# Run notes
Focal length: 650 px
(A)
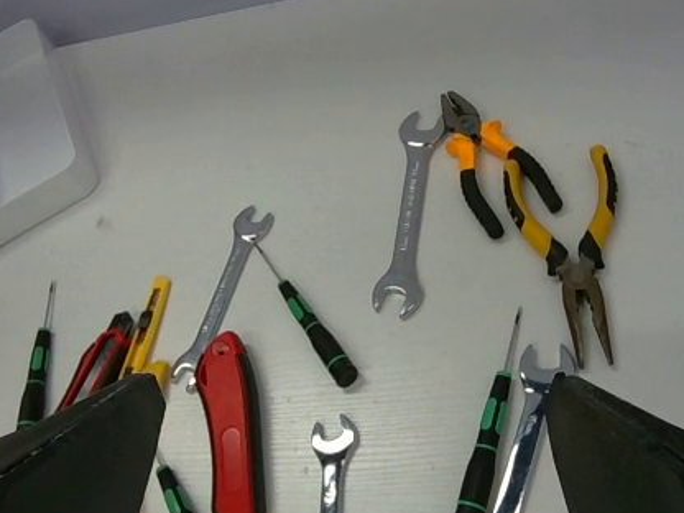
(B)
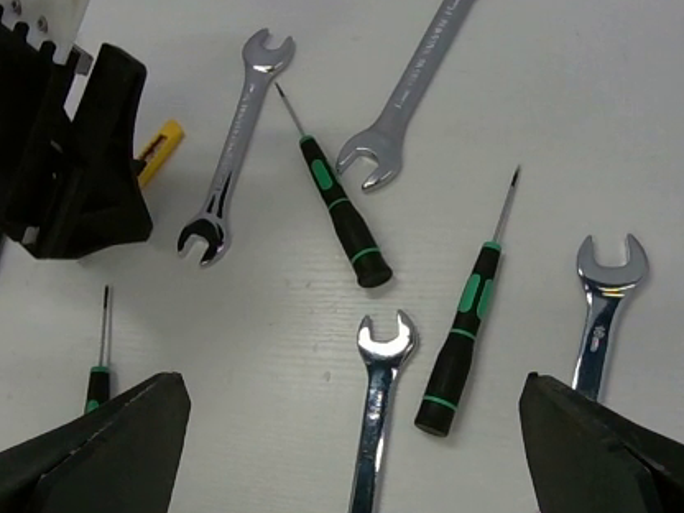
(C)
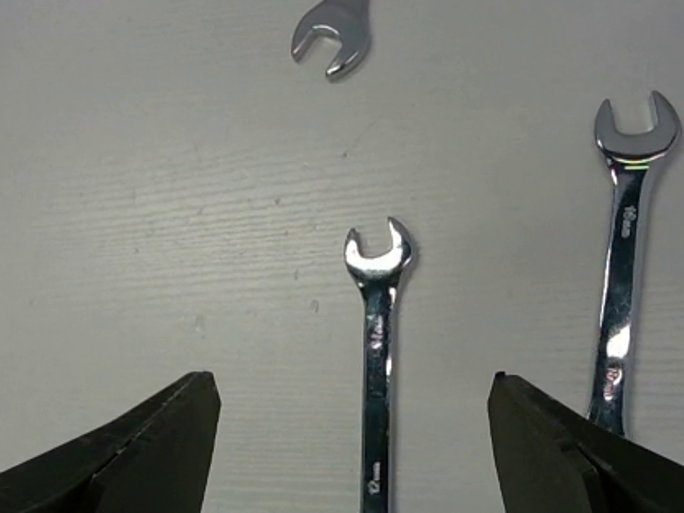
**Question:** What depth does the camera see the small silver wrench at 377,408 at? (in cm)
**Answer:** That's 25.4 cm.

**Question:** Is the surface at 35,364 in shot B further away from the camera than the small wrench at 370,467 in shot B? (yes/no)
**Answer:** Yes.

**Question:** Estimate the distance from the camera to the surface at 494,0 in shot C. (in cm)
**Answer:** It's roughly 28.5 cm from the lens.

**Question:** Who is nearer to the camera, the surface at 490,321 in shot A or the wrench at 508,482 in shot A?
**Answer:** The wrench at 508,482 in shot A is closer.

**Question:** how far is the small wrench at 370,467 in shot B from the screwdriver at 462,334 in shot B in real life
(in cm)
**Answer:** roughly 7.5 cm

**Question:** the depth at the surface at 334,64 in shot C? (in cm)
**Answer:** It's roughly 29.1 cm from the lens.

